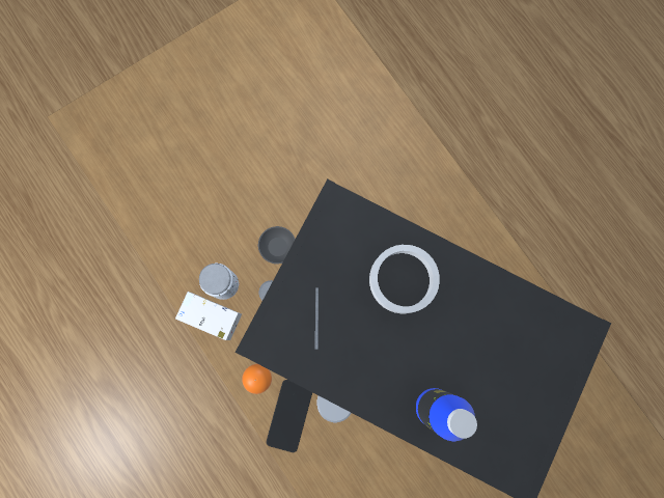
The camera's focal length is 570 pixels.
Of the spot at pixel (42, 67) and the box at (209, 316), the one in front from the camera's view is the box at (209, 316).
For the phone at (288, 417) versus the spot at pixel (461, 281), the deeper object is the phone at (288, 417).
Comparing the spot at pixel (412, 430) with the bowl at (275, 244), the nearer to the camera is the spot at pixel (412, 430).
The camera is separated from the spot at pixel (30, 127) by 2.36 m.
